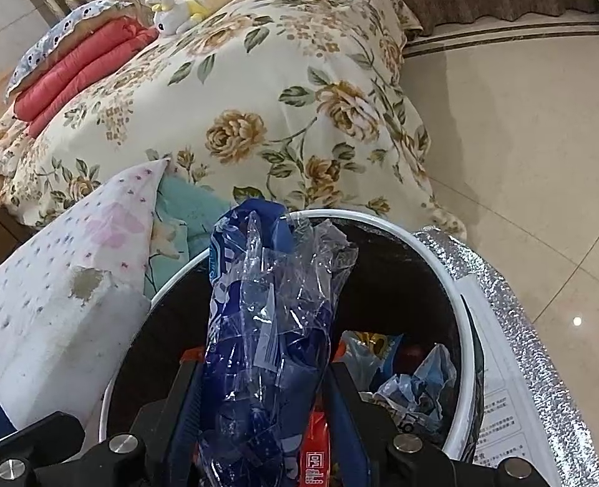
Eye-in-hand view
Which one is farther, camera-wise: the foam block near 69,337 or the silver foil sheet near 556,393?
silver foil sheet
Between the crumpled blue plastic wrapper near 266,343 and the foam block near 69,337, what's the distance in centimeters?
8.2
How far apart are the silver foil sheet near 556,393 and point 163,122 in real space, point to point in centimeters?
90.2
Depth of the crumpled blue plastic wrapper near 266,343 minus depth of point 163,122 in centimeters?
-73.3
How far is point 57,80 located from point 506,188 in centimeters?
145.3
